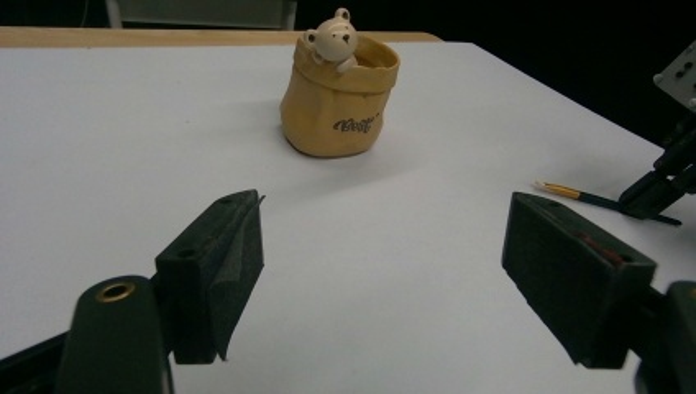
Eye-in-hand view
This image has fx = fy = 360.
(1) Is the width of the pot above 4 cm? Answer yes or no.
Solution: Yes
(2) Seen from the camera, which is farther off, the pot or the pencil? Answer in a sentence.
Solution: The pencil is deeper.
